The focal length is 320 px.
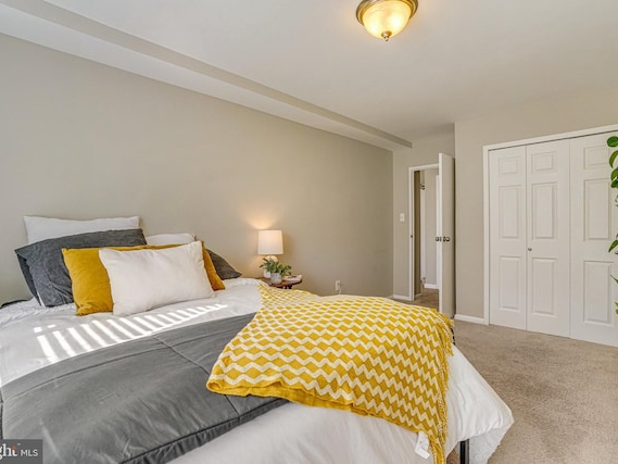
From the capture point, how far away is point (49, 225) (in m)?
1.97

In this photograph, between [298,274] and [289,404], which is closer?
[289,404]

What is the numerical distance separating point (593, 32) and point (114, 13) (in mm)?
3040

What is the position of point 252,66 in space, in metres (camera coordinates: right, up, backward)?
(-0.44, 1.31, -2.53)

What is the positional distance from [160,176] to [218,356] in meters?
2.08

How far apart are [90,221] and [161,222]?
1.73 ft

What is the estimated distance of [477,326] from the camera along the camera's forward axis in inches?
143

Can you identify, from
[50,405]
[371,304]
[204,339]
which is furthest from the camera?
[371,304]

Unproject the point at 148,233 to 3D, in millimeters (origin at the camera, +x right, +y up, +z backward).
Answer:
(-1251, -8, -2508)

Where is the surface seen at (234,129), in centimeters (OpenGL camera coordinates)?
(-72, 98, -307)

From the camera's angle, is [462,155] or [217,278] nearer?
[217,278]

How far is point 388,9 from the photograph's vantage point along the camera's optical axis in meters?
1.76

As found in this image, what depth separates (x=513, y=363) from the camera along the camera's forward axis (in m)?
2.62

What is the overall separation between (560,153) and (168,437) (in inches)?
159

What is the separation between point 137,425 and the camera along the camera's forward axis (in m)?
0.65

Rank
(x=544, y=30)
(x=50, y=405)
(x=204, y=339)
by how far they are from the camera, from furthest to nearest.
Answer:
(x=544, y=30) > (x=204, y=339) > (x=50, y=405)

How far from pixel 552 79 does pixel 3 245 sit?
429 centimetres

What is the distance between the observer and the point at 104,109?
2316mm

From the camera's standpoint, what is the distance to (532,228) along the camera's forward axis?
3412 mm

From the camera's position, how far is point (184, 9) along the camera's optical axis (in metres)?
1.88

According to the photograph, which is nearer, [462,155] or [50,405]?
[50,405]

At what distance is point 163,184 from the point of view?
2.60m

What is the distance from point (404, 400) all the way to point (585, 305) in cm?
317
